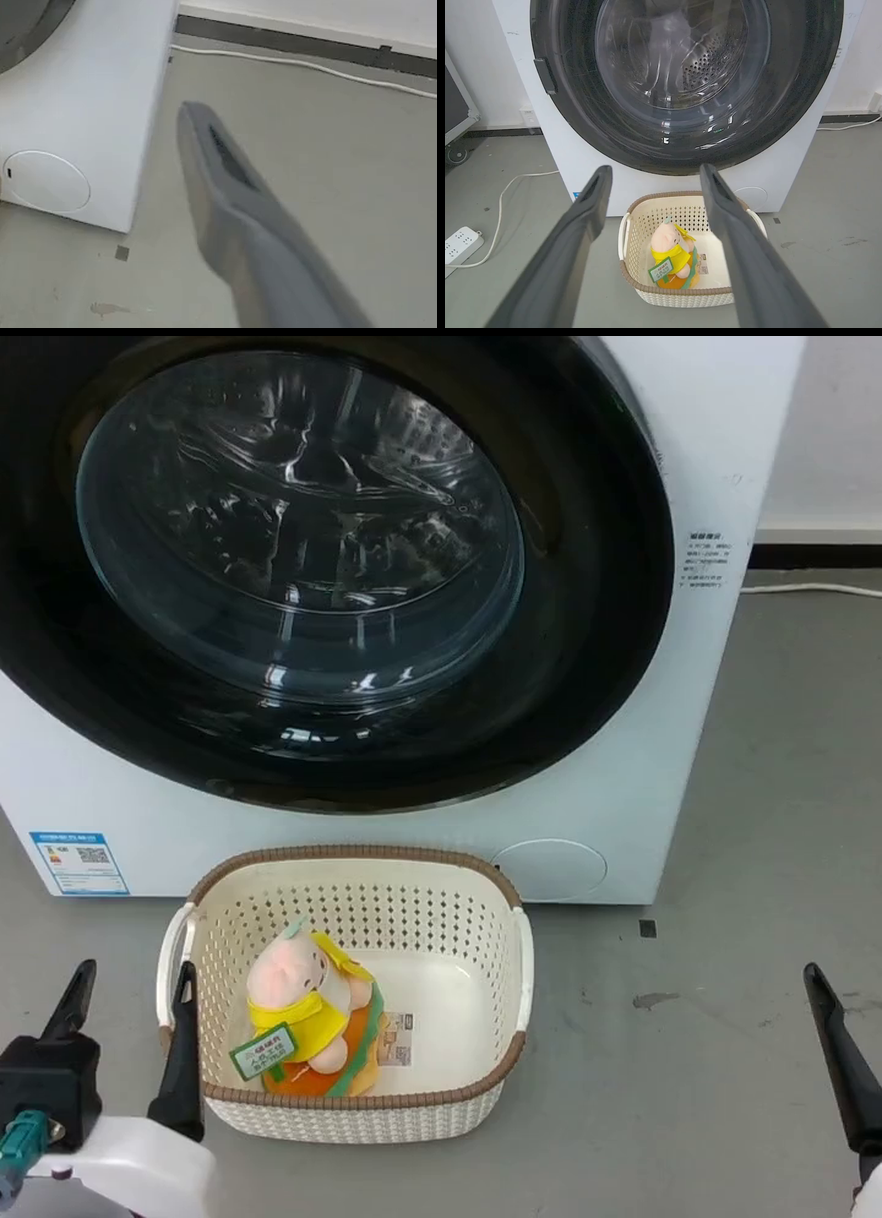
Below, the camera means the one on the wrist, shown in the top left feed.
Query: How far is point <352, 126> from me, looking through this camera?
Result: About 98 centimeters.
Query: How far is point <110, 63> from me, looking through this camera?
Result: About 49 centimeters.
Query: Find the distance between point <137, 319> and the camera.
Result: About 64 centimeters.
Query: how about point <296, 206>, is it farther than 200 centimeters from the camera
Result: No.
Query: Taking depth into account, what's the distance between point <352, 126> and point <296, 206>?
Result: About 23 centimeters.
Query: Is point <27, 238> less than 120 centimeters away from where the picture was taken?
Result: Yes.
